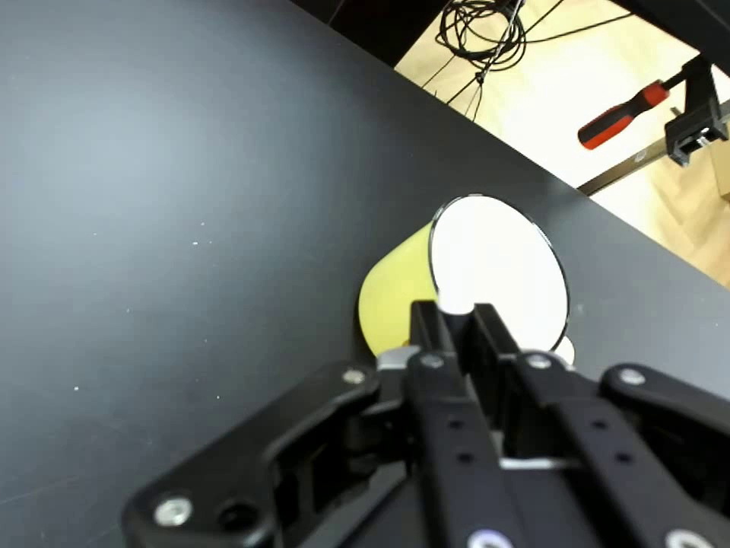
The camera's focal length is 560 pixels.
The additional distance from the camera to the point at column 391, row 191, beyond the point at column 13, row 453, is 160 millimeters.
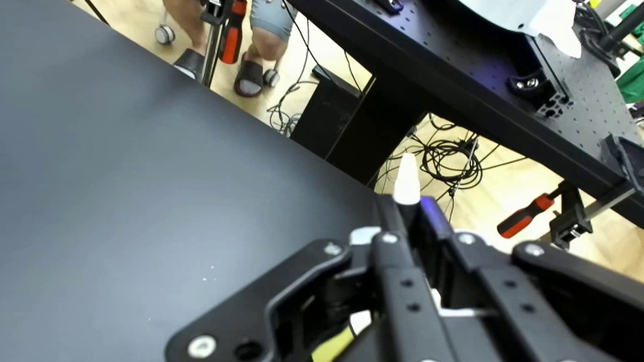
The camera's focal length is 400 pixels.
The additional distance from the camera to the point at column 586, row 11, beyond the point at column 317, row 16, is 388 millimeters.
